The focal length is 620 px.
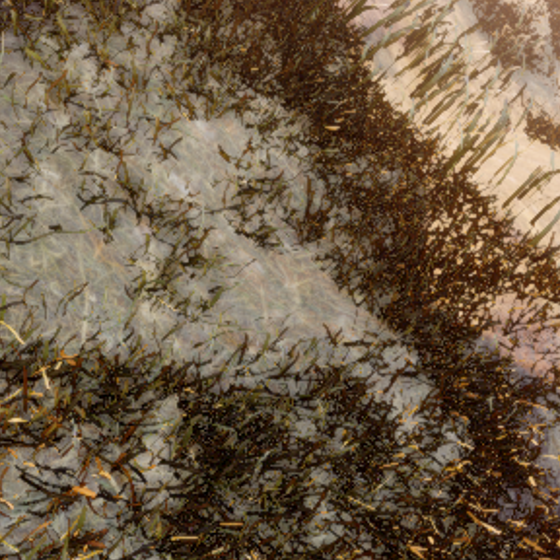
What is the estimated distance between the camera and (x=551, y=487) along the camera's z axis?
7260 mm

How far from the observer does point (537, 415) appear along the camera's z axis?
709 centimetres

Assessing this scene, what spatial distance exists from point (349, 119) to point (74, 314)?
16.8ft

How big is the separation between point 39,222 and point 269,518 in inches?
113

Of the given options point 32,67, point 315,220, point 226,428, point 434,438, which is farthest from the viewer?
point 315,220

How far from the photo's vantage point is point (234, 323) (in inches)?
227

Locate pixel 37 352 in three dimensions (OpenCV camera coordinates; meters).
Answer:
(-1.66, 0.52, 4.21)

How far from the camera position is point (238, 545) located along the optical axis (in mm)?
3970

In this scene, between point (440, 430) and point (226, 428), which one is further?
point (440, 430)

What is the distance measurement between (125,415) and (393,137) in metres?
6.93

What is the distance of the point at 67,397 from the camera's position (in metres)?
3.90

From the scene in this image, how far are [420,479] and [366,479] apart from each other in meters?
0.73

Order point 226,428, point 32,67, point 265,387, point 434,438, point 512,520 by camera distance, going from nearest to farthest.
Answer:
point 226,428 → point 265,387 → point 32,67 → point 434,438 → point 512,520

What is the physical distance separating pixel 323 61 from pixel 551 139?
862 cm

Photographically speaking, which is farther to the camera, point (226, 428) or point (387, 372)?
point (387, 372)

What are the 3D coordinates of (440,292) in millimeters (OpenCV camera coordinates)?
(1960, 201, 7700)

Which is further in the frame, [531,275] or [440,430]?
[531,275]

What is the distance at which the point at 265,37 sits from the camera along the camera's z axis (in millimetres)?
8500

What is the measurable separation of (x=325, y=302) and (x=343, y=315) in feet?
0.79

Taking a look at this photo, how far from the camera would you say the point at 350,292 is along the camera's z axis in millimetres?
6865

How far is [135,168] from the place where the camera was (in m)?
5.89

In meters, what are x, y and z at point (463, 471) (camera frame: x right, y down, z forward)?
(1.97, 2.09, 6.54)

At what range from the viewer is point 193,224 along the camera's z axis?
6149mm
